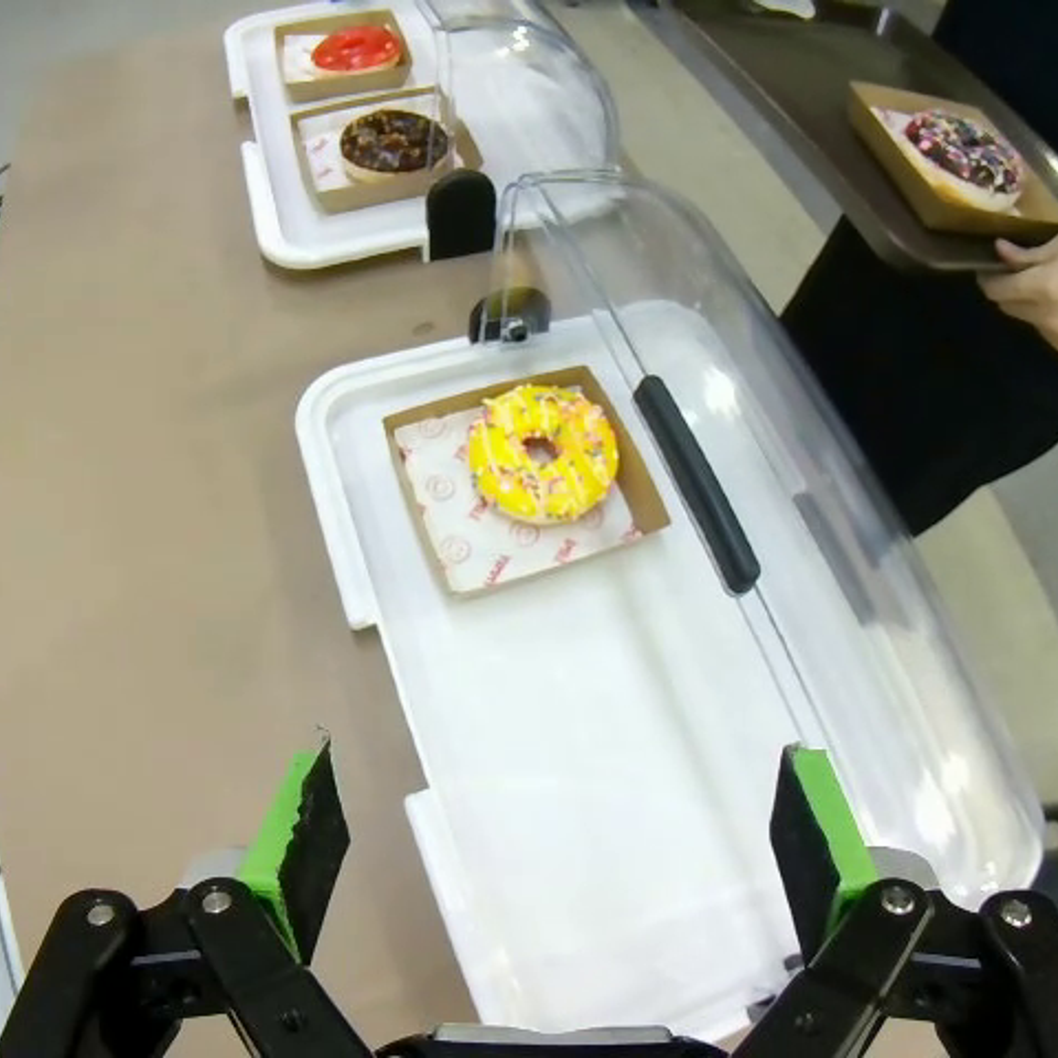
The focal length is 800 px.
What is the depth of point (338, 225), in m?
0.591
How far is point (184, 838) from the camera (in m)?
0.397
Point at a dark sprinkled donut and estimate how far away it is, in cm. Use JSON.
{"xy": [964, 148], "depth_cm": 43.1}
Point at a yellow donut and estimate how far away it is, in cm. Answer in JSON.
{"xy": [543, 446], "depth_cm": 49.3}
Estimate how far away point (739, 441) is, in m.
0.328
